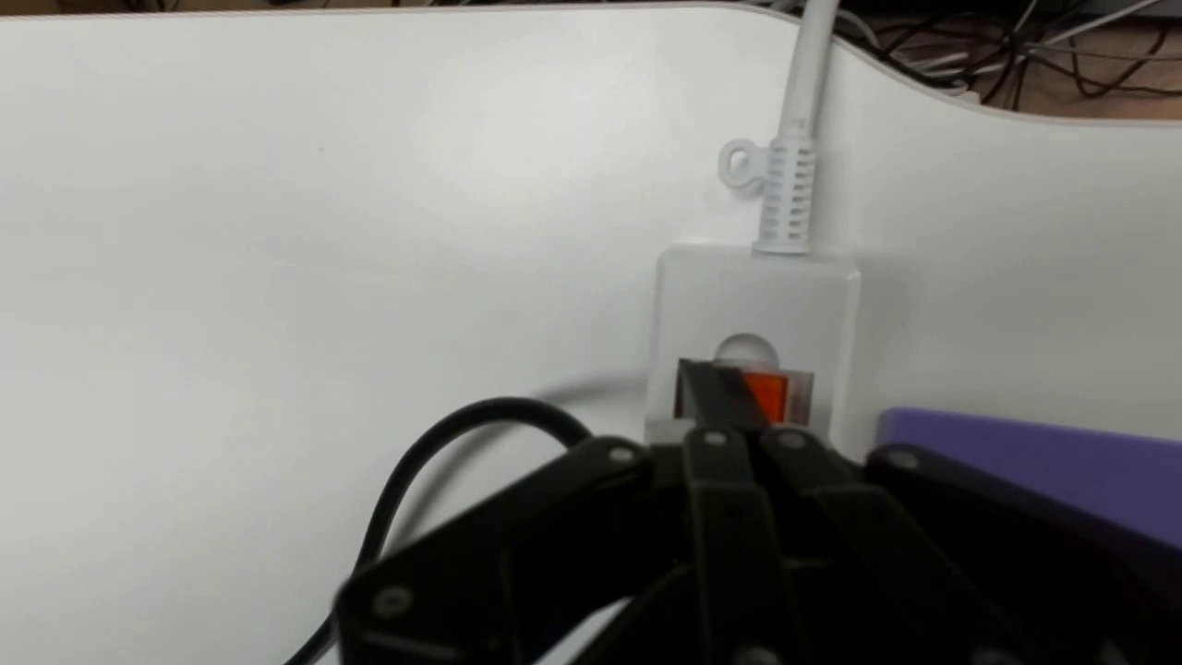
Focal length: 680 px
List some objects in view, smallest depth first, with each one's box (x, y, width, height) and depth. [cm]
white power strip: [646, 245, 214, 196], 18.0 cm
purple box: [878, 408, 304, 141], 18.5 cm
black cable: [285, 397, 308, 268], 22.2 cm

